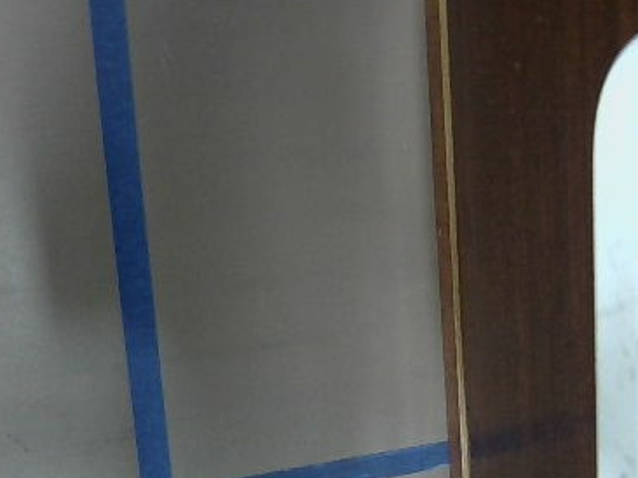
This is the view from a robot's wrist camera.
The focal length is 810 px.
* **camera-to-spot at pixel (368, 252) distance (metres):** 0.28
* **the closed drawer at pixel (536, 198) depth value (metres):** 0.22
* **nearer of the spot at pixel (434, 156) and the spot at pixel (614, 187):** spot at pixel (614, 187)
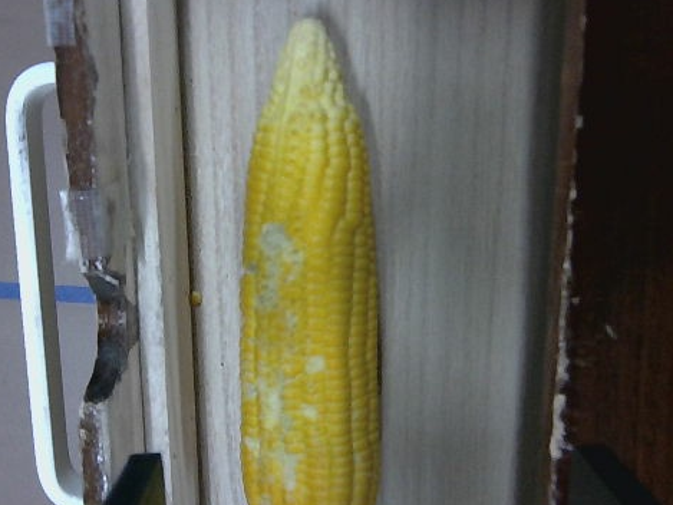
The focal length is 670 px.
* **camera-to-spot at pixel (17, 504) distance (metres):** 0.40
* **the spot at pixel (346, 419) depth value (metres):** 0.17
